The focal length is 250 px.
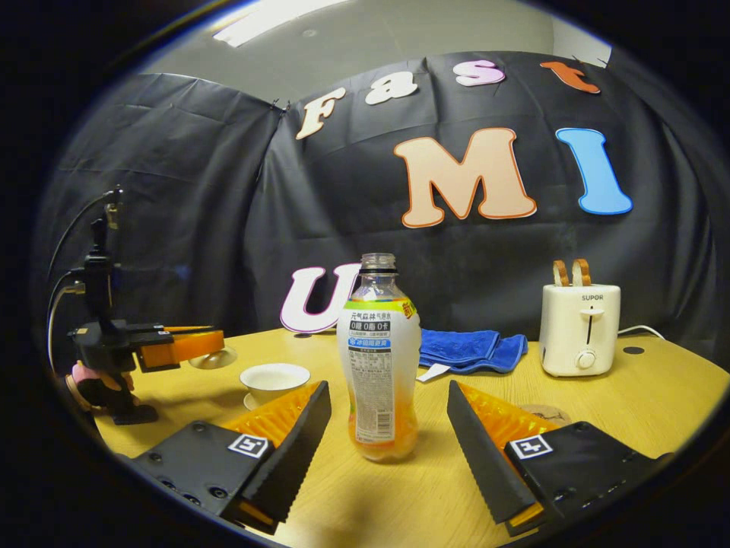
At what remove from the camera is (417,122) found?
2.270 ft

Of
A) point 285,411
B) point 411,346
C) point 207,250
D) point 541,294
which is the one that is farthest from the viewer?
point 207,250

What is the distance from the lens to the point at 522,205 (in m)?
0.515

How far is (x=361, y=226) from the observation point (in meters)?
0.814

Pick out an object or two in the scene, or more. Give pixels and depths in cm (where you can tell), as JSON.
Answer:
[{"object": "table", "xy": [653, 396]}, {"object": "bottle", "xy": [379, 365], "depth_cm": 14.8}]

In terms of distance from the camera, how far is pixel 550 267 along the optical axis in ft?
1.593

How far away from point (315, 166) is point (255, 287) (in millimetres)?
654

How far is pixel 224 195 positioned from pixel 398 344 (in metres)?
1.133

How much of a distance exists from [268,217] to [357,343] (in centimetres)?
102.7

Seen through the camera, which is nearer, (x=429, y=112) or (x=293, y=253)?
(x=429, y=112)

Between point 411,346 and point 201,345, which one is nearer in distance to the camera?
point 411,346

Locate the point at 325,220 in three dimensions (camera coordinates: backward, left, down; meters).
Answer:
(-0.905, 0.156, -0.231)

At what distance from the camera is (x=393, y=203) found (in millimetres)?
742

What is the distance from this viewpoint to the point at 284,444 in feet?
0.230

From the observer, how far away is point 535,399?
0.236m

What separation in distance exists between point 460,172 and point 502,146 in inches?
6.45

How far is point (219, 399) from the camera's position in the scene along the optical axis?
294 millimetres

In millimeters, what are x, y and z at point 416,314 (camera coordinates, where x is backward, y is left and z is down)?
(-165, -35, 32)
